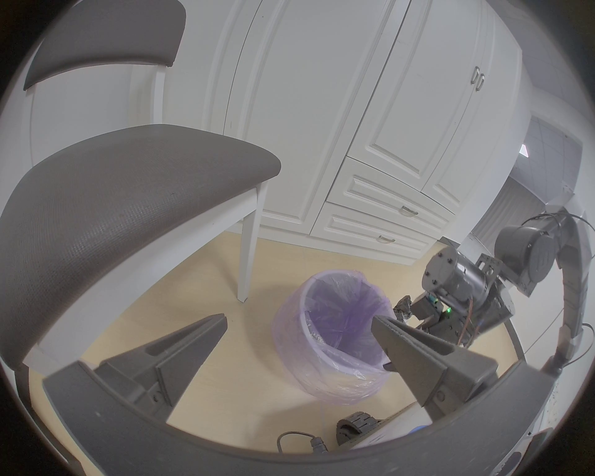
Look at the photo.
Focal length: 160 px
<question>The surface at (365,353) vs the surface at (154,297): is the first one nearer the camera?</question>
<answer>Yep</answer>
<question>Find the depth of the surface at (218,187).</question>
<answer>12.6 centimeters</answer>
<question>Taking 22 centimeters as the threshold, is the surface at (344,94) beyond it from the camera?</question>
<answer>Yep</answer>
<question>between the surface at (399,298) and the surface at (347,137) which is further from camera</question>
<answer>The surface at (399,298)</answer>
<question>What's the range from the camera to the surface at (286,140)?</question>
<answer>45.4 centimeters</answer>
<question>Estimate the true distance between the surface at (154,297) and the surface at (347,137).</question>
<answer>79.0 centimeters</answer>
